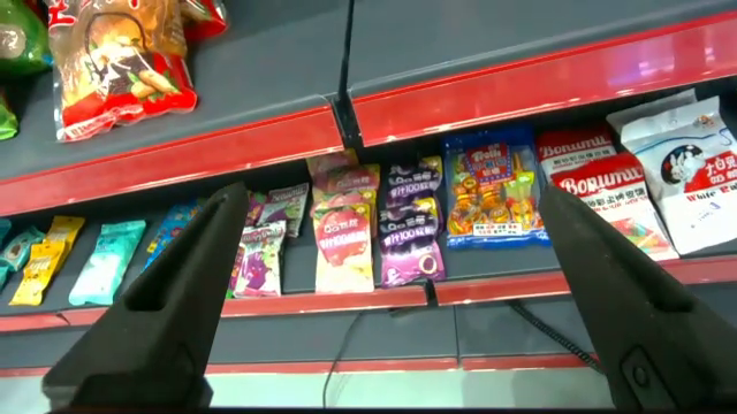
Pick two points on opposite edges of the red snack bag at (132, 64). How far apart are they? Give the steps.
True size ~ 13.2 cm
Edges: (55, 71), (184, 60)
Size in the image = sqrt((184 - 55)**2 + (71 - 60)**2) = 129 px
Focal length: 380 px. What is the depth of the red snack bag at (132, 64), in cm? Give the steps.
Depth = focal length * true size / size in the image = 380 * 13.2 / 129 = 38.9 cm
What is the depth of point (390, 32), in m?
0.336
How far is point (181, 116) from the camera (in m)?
0.370
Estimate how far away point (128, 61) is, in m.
0.360
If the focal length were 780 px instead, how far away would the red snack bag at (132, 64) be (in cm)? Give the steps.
Depth = focal length * true size / size in the image = 780 * 13.2 / 129 = 79.8 cm
